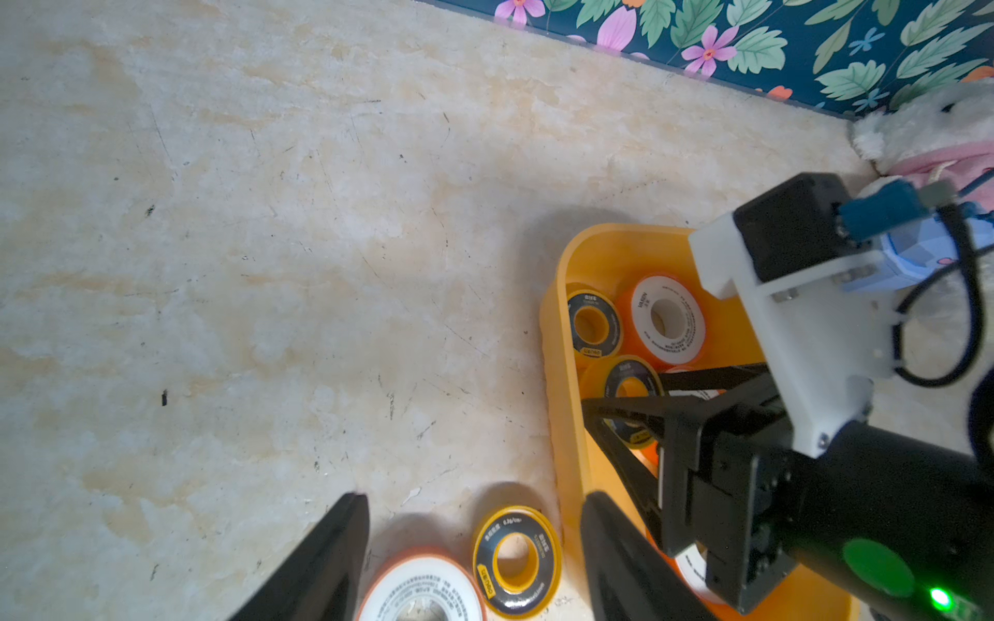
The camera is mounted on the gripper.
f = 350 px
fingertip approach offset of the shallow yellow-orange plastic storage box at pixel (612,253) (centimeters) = 18.6
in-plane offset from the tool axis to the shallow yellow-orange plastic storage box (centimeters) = 9.6 right; 0.7 up
